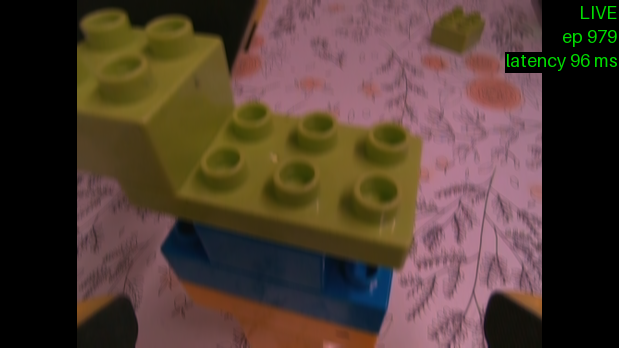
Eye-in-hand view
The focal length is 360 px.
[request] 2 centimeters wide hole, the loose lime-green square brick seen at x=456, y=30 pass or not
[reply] no
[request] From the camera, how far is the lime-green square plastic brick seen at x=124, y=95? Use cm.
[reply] 5.9 centimeters
